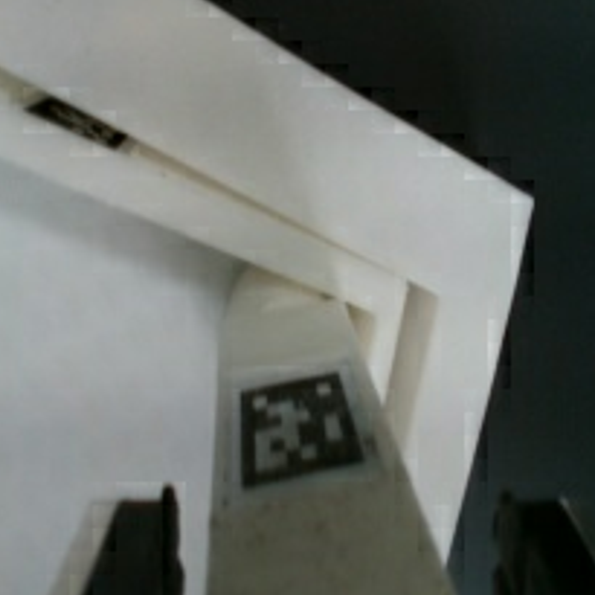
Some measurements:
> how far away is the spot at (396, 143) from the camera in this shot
It's roughly 0.11 metres from the lens.
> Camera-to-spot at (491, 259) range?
Roughly 0.12 metres.
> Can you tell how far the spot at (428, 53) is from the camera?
It's roughly 0.13 metres from the lens.
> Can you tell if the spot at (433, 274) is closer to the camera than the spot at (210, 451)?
yes
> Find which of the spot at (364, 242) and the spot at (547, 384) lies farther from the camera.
The farther one is the spot at (547, 384).
